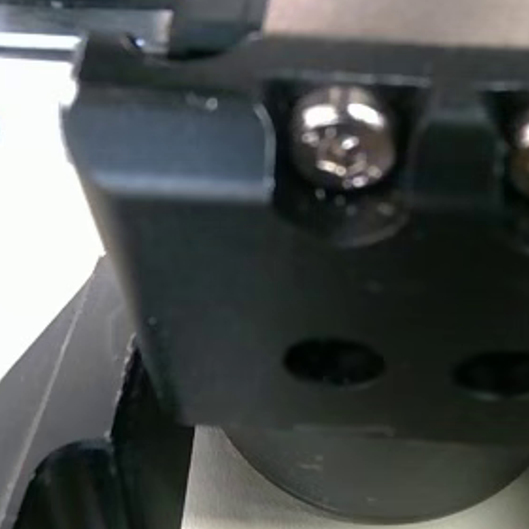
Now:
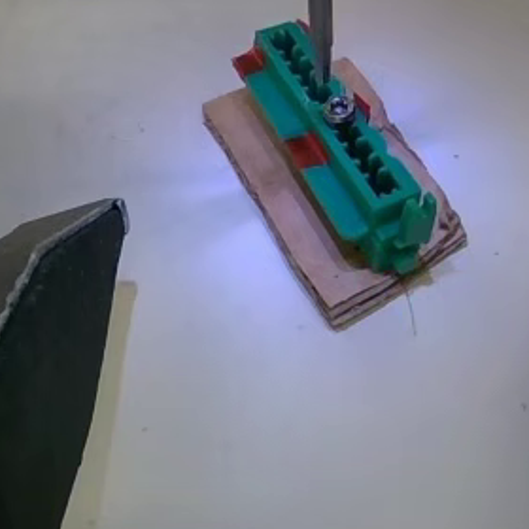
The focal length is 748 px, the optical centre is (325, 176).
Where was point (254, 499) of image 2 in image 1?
out of view
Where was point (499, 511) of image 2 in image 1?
out of view
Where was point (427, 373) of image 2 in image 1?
out of view
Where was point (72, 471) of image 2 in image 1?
on the gripper
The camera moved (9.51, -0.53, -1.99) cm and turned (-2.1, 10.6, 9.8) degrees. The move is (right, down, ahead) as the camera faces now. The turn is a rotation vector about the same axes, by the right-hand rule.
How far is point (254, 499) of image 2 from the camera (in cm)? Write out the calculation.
In image 1: out of view, so can't triangulate
Depth ≈ 10.1 cm
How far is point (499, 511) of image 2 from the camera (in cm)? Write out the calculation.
In image 1: out of view, so can't triangulate
Depth ≈ 10.0 cm
